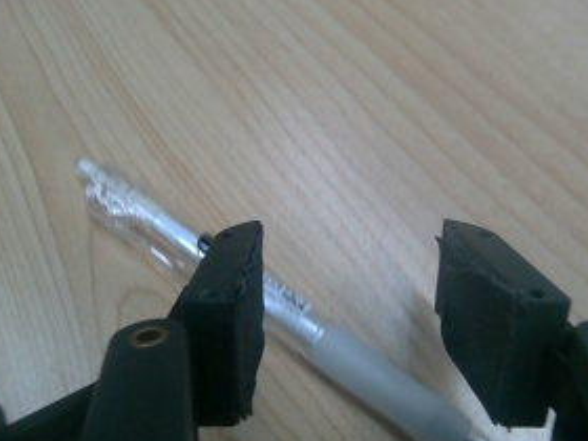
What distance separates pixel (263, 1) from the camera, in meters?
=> About 0.183 m.
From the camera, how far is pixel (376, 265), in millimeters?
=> About 126 mm.
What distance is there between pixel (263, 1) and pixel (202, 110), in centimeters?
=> About 5.8 cm.
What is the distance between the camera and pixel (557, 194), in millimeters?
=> About 130 mm.
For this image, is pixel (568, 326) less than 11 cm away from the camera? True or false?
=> True.
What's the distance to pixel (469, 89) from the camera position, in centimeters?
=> About 15.2 cm.
